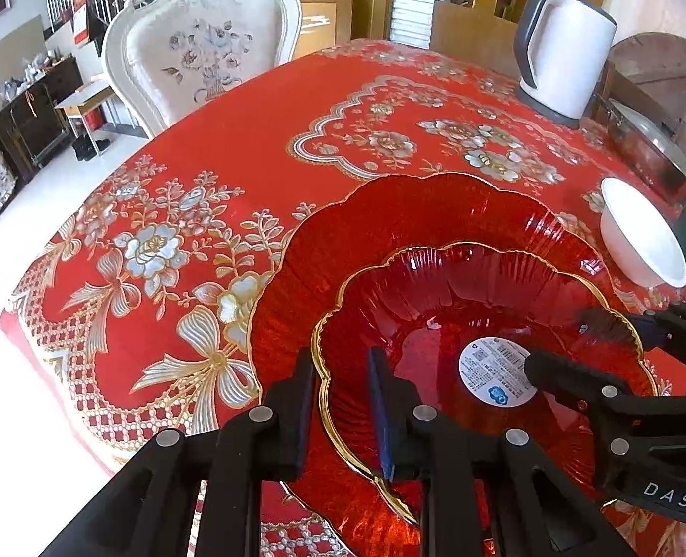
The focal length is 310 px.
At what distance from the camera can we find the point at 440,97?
35.1 cm

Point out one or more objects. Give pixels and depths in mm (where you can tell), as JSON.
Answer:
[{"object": "red glass bowl", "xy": [443, 297]}, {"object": "table", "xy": [244, 123], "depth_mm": 285}, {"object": "white chair", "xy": [204, 49], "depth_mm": 502}, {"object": "white kettle", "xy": [564, 49]}]

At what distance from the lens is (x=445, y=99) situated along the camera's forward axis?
34.8cm

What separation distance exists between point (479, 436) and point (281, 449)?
0.053 meters

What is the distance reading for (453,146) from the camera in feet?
0.900

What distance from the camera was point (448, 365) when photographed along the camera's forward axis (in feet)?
0.452

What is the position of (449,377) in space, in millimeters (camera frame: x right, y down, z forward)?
(51, 47, 134)

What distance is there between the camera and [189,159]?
24.8cm

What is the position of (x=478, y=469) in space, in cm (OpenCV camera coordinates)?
(3.5, 4.9, 6.2)

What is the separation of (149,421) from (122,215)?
0.574 ft

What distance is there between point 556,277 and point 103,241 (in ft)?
1.054

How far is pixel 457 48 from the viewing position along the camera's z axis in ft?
2.466

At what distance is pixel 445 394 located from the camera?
5.12 inches

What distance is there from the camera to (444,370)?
0.137 metres

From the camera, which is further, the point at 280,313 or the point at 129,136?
the point at 129,136

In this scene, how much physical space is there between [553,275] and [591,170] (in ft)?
0.980

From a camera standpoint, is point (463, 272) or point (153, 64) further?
point (153, 64)

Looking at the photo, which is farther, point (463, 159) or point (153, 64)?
point (153, 64)
